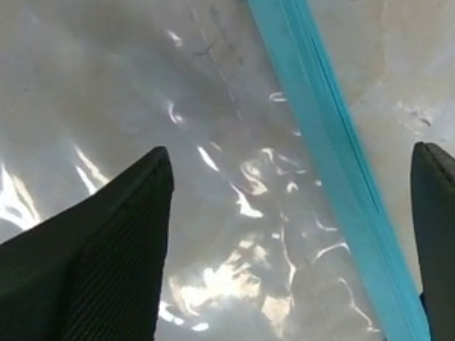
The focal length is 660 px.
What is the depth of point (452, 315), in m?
0.110
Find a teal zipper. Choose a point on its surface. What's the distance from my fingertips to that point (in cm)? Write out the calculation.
Where the fingertips would meet: pixel (295, 160), depth ≈ 14.9 cm
Teal zipper: pixel (362, 203), depth ≈ 18.6 cm
Forward = object depth - fingertip depth = 18.6 - 14.9 = 3.7 cm
Right of the fingertips ≈ 1.9 cm
Down from the fingertips ≈ 1.7 cm
Total distance = √(forward² + right² + down²) = √(3.7² + 1.9² + 1.7²) = 4.5 cm
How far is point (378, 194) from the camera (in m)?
0.186
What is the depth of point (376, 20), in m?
0.174
